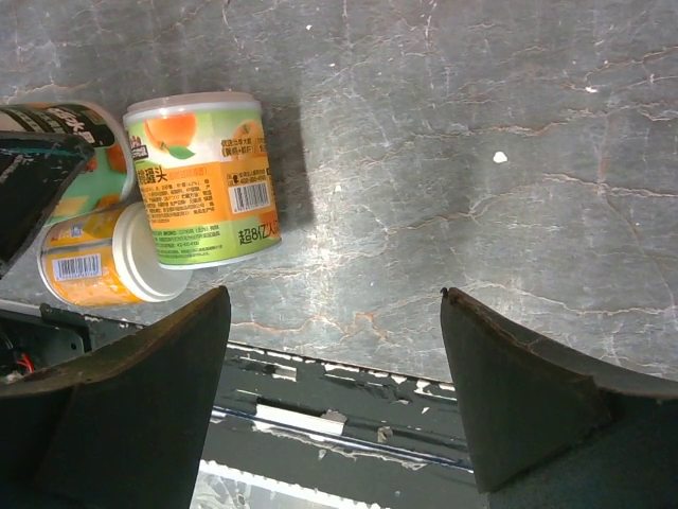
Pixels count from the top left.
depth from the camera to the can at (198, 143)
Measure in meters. The depth is 0.206 meters.
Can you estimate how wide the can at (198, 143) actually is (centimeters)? The can at (198, 143): about 7.0 centimeters.
